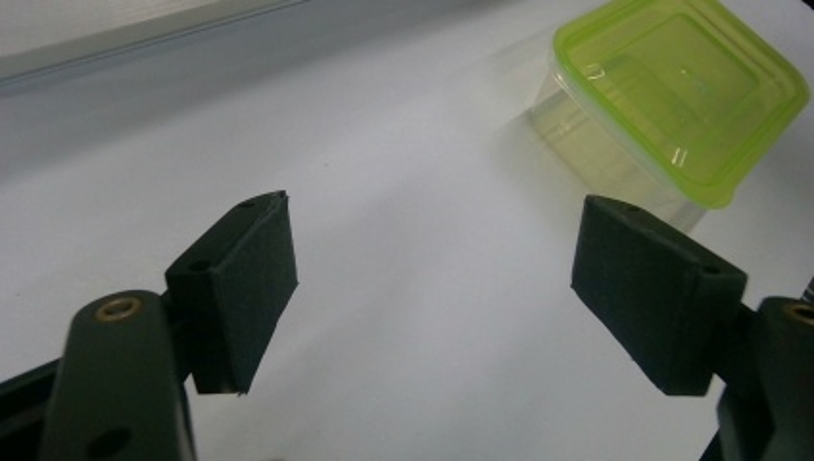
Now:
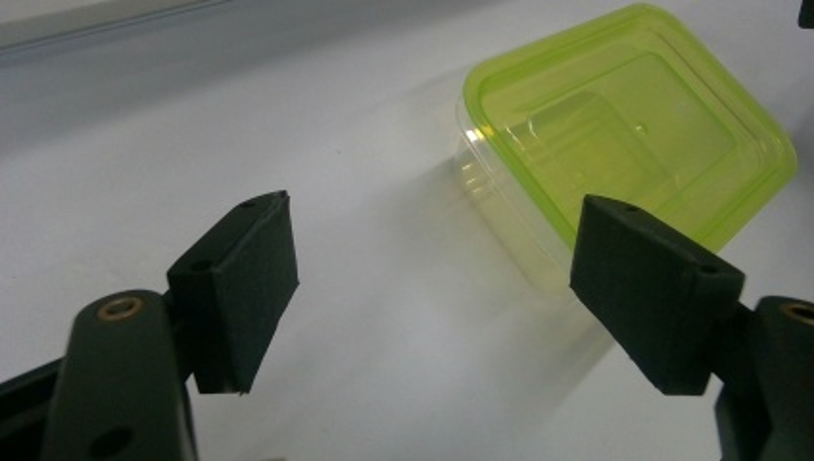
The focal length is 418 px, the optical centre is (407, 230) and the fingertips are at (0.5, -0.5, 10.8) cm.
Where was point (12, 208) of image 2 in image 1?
[15, 229]
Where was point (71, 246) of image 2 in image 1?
[73, 263]
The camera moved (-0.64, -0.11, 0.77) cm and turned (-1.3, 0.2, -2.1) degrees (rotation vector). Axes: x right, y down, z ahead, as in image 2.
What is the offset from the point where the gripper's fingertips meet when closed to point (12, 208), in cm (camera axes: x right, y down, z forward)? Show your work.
In image 1: (15, 229)
Lens distortion: small
Without the rotation = (15, 229) rotated by (1.3, -0.2, 2.1) degrees = (12, 205)
Shift in y = 205 - 208 = -3 px, too small to triangulate
Depth by eye ≈ 14.5 cm
Right of the camera = (x - centre x) · depth / focal length = (12 - 407) · 14.5 / 418 = -13.7 cm
Down from the camera = (y - centre y) · depth / focal length = (208 - 230) · 14.5 / 418 = -0.8 cm
From the fingertips = (right, down, depth) - fingertips = (-13.7, -0.8, 14.5) - (0.5, -0.5, 10.8) = (-14.2, -0.3, 3.7) cm
Between the fingers? no
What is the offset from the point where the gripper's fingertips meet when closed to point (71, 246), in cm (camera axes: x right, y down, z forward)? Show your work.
In image 1: (73, 263)
Lens distortion: small
Without the rotation = (73, 263) rotated by (1.3, -0.2, 2.1) degrees = (70, 241)
Shift in y = 241 - 246 = -5 px, too small to triangulate
Depth by eye ≈ 14.5 cm
Right of the camera ≈ -11.8 cm
Down from the camera ≈ 0.6 cm
From the fingertips = (right, down, depth) - fingertips = (-11.8, 0.6, 14.5) - (0.5, -0.5, 10.8) = (-12.3, 1.1, 3.7) cm
Between the fingers? no
